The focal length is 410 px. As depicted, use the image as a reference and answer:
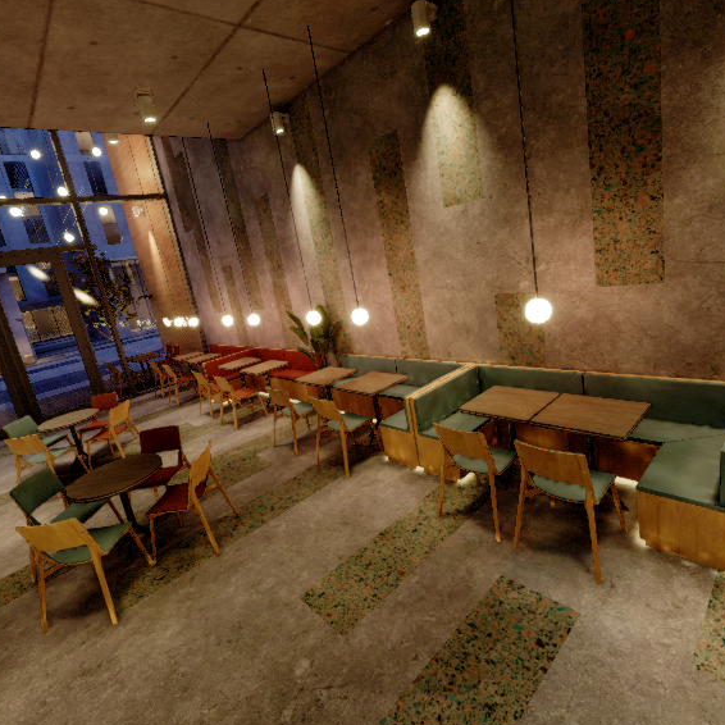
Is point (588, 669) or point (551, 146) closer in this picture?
point (588, 669)

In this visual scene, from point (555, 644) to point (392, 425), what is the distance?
7.91ft

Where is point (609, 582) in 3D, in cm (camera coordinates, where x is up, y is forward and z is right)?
(-137, 264, 154)

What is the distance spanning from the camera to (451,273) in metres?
4.75

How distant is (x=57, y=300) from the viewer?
47721mm

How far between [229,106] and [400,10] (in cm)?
269

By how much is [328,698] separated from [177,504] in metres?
2.03

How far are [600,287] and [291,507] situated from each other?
3.53 meters

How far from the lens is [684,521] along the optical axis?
8.71ft

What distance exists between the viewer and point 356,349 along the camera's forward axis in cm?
640

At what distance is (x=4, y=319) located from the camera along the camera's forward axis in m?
8.09

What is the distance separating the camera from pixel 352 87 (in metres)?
4.97

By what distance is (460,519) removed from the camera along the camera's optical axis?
11.3 ft

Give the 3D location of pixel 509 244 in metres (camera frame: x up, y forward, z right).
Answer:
(1.21, 4.16, 1.48)

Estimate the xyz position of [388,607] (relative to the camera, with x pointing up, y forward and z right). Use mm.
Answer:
(-1598, 2726, 166)

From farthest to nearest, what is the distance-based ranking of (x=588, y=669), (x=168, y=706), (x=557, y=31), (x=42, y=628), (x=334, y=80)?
(x=334, y=80) > (x=557, y=31) > (x=42, y=628) > (x=168, y=706) > (x=588, y=669)

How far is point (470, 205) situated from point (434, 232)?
1.77 ft

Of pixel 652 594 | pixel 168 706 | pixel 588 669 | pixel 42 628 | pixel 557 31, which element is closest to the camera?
pixel 588 669

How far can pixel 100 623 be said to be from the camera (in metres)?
3.01

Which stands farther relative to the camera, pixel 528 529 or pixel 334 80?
pixel 334 80

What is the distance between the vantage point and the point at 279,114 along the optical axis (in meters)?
5.79

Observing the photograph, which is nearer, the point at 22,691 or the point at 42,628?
the point at 22,691

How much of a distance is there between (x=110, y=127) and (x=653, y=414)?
24.0ft
